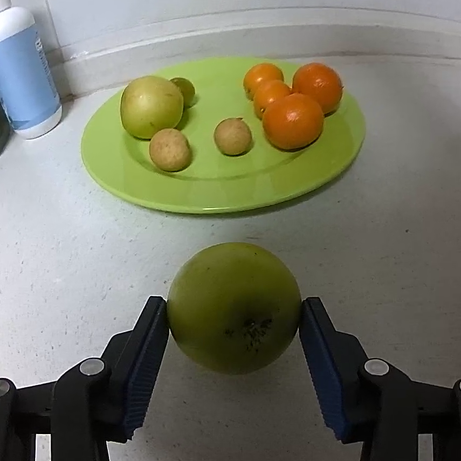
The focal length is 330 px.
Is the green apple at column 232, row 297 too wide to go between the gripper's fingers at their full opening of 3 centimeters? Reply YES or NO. YES
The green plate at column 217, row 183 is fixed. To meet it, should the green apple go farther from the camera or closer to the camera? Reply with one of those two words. farther
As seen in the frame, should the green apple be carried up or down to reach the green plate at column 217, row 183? up
